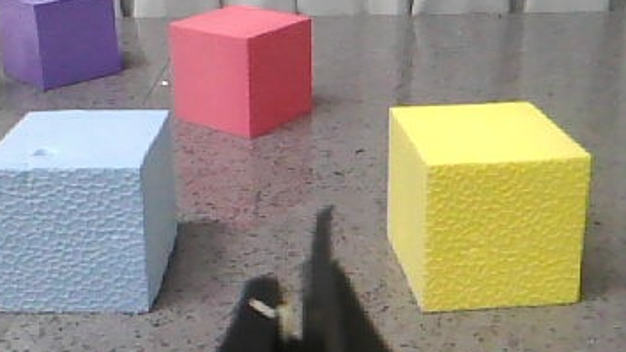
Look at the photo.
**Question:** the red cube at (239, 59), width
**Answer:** 8.1 cm.

